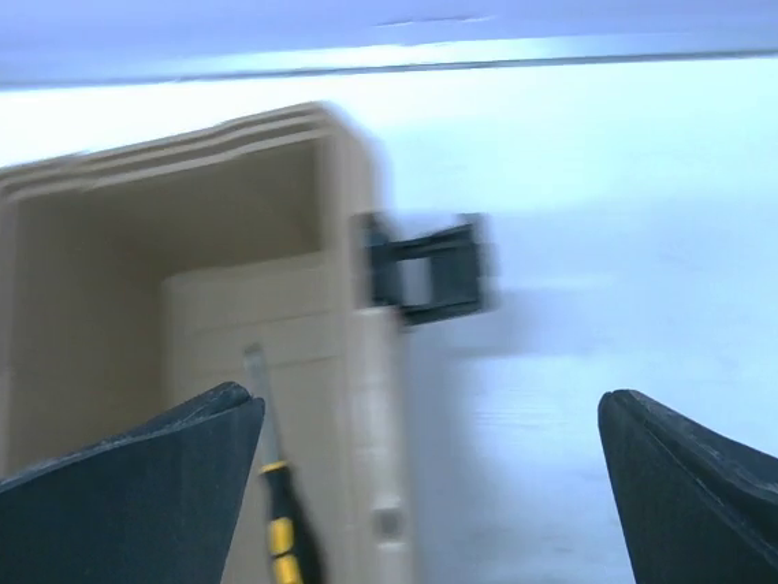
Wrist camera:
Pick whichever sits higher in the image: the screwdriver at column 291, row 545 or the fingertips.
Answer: In the image, the fingertips appear higher than the screwdriver at column 291, row 545.
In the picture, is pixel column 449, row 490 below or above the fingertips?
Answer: In the picture, pixel column 449, row 490 is below the fingertips.
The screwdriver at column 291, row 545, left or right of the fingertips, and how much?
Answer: Roughly 4 in left for the screwdriver at column 291, row 545.
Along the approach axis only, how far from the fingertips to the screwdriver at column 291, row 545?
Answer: 3 in forward.
